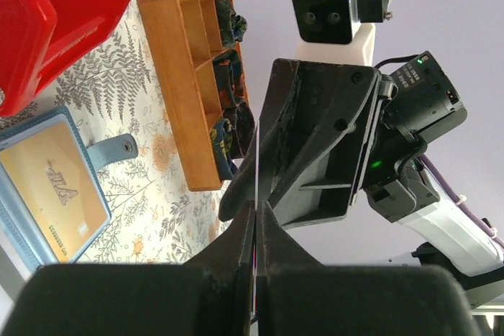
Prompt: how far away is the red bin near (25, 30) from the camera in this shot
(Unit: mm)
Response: The camera is 127 millimeters from the red bin near (25, 30).

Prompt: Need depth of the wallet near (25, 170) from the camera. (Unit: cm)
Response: Estimated at 18.4 centimeters.

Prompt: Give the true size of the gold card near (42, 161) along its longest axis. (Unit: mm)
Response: It measures roughly 84 millimeters.

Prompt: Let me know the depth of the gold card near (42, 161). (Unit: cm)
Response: 19.6 centimeters.

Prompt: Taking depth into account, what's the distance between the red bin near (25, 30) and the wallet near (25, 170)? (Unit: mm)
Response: Around 93 millimeters, point to point.

